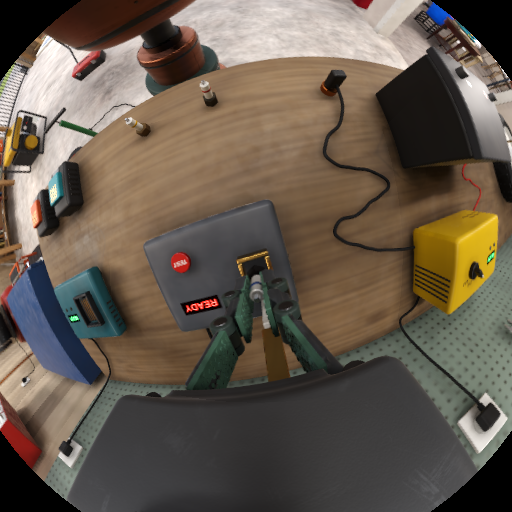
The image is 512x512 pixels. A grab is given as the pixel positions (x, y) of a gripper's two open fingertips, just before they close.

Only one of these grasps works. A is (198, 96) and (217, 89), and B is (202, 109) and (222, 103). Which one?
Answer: A

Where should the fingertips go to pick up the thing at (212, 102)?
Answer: [[197, 97], [218, 88]]

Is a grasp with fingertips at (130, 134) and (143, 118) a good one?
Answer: Yes

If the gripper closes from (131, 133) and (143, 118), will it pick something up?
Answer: Yes

